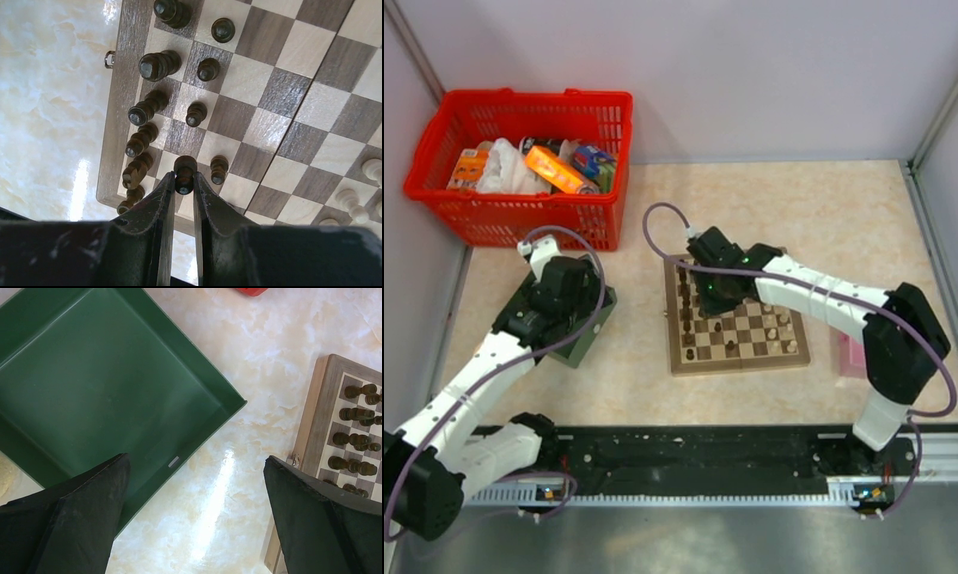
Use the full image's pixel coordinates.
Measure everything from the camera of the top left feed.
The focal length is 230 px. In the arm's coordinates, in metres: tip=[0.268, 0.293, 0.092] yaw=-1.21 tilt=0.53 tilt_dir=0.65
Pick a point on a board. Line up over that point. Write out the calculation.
Board: at (280, 89)
Where the gripper would land: (185, 176)
Error right in the picture: about 0.061 m
Error up in the picture: about 0.051 m
Picture right, in the arm's axes = (cos(yaw), sin(yaw)) = (cos(-1.21), sin(-1.21)) = (0.353, -0.936)
Picture up, in the arm's axes = (-sin(yaw), cos(yaw)) = (0.936, 0.353)
Move = error right * picture right + error up * picture up = 0.061 * (0.353, -0.936) + 0.051 * (0.936, 0.353) = (0.069, -0.039) m
Goal = tip + move = (0.268, 0.293) + (0.069, -0.039) = (0.337, 0.254) m
Distance to move = sqrt(0.069^2 + (-0.039)^2) = 0.079 m
Lined up before the move (within 0.02 m)? 0.079 >= 0.02, so no
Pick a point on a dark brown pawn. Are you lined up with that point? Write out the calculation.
Dark brown pawn: at (185, 173)
Where the gripper would land: (185, 176)
Error right in the picture: about 0.000 m
Error up in the picture: about 0.004 m
Picture right, in the arm's axes = (cos(yaw), sin(yaw)) = (cos(-1.21), sin(-1.21)) = (0.353, -0.936)
Picture up, in the arm's axes = (-sin(yaw), cos(yaw)) = (0.936, 0.353)
Move = error right * picture right + error up * picture up = 0.000 * (0.353, -0.936) + 0.004 * (0.936, 0.353) = (0.004, 0.001) m
Goal = tip + move = (0.268, 0.293) + (0.004, 0.001) = (0.272, 0.294) m
Distance to move = sqrt(0.004^2 + 0.001^2) = 0.004 m
Lined up (within 0.02 m)? 0.004 < 0.02, so yes
